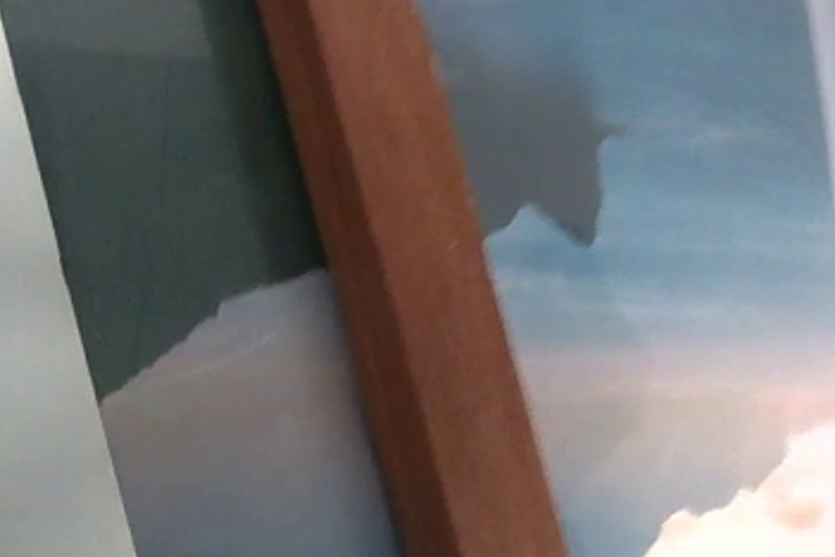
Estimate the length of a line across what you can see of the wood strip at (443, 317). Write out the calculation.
Real size ≈ 2.5 cm
Edges: (350, 342), (495, 304)
Size in the image = √((495 - 350)² + (342 - 304)²) = 150 px
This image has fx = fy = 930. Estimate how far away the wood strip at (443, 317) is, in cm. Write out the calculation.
Distance = focal length · real size / size in the image = 930 · 2.5 / 150 = 15.5 cm
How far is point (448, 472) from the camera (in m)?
0.147
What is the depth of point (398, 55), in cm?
15.4
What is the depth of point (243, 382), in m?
0.146
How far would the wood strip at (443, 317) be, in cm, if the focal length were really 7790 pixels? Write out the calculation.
Distance = focal length · real size / size in the image = 7790 · 2.5 / 150 = 129.8 cm
